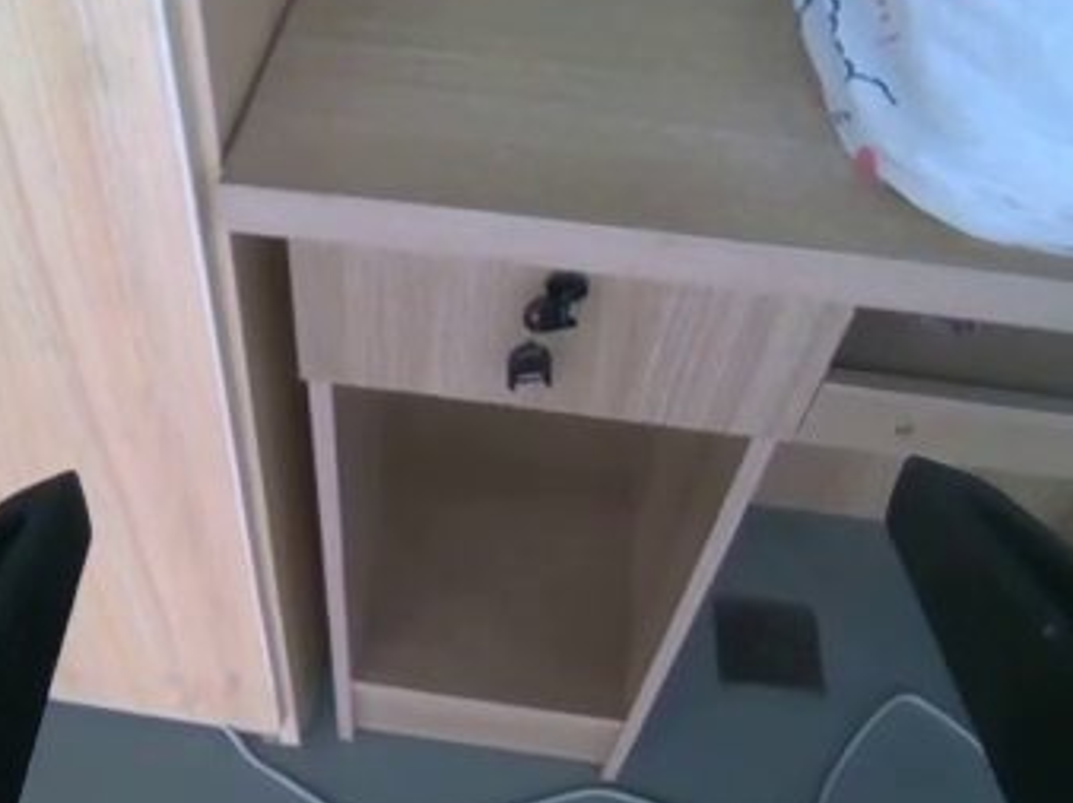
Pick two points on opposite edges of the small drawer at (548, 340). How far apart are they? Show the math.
Real size: about 29.4 cm
Edges: (295, 312), (822, 371)
Apparent size = sqrt((822 - 295)^2 + (371 - 312)^2) = 530 px
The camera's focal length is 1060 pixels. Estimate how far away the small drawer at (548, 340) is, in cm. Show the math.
Distance from the camera = focal length * real size / apparent size = 1060 * 29.4 / 530 = 58.8 cm
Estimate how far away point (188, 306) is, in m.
0.594
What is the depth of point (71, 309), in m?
0.610
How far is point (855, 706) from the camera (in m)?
1.171
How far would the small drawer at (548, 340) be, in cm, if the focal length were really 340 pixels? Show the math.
Distance from the camera = focal length * real size / apparent size = 340 * 29.4 / 530 = 18.9 cm
